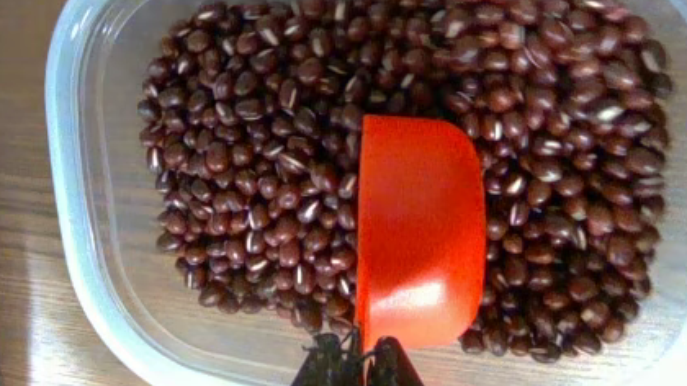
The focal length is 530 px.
Operator: Say how much deeper the point at 200,224 sits than the point at 484,62.
A. 1.6 centimetres B. 0.8 centimetres C. 0.4 centimetres D. 3.3 centimetres
Robot: D
Operator: Report the point-to-point distance between the point at 484,62 and the point at 26,370.
A. 40.0 centimetres B. 26.8 centimetres C. 59.8 centimetres
Robot: B
Operator: How far is the point at 179,139 from me, looking through this camera?
A. 15.3 centimetres B. 31.6 centimetres
Robot: A
Operator: Camera distance of the point at 530,262?
A. 23.2 centimetres B. 13.6 centimetres
Robot: B
Operator: which of the point at 321,17 and the point at 26,370 does the camera see from farther away
A. the point at 26,370 B. the point at 321,17
Robot: A
Operator: Distance between the point at 530,262 and the point at 321,17 please
A. 3.8 centimetres B. 8.3 centimetres
Robot: B
Operator: Tell me the distance from the camera to the point at 619,275.
A. 12.8 centimetres B. 26.9 centimetres
Robot: A
